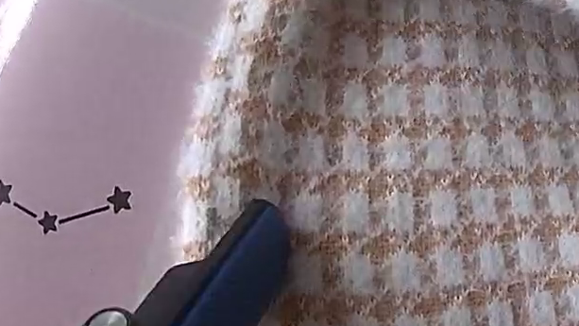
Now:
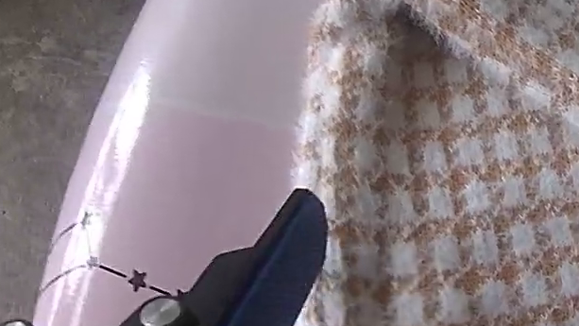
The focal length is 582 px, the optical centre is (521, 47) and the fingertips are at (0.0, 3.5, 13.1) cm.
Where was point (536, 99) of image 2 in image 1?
[474, 55]
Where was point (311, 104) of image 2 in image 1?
[230, 13]
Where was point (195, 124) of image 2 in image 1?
[95, 18]
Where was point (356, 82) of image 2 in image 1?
out of view
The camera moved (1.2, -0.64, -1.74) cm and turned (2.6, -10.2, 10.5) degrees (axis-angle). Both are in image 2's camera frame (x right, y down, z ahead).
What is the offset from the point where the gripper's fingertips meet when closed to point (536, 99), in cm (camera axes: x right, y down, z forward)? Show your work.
In image 1: (474, 55)
Lens distortion: small
Corrected for the turn = (474, 55) rotated by (-2.6, 10.2, -10.5) degrees = (582, 80)
Shift in x = 582 - 536 = 46 px
Pixels from centre = 582 - 521 = 61 px
Depth = (focal length * move right - pixels from centre * move ahead) / shift = (582 * 1.2 - 61 * (-1.74)) / 46 = (698.4 - (-106.14)) / 46 = 804.54 / 46 = 17.5 cm
Right of the camera = (x - centre x) * depth / focal length = (536 - 521) * 17.5 / 582 = 0.5 cm
Down from the camera = (y - centre y) * depth / focal length = (99 - 47) * 17.5 / 582 = 1.6 cm
From the fingertips = (right, down, depth) - fingertips = (0.5, 1.6, 17.5) - (0.0, 3.5, 13.1) = (0.5, -1.9, 4.4) cm
Between the fingers? no
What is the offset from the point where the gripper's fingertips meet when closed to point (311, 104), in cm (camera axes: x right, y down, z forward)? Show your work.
In image 1: (230, 13)
Lens distortion: too large to triangulate
Depth ~ 14.7 cm
Right of the camera ~ -5.6 cm
Down from the camera ~ 1.5 cm
From the fingertips = (right, down, depth) - fingertips = (-5.6, 1.5, 14.7) - (0.0, 3.5, 13.1) = (-5.6, -2.0, 1.6) cm
Between the fingers? no
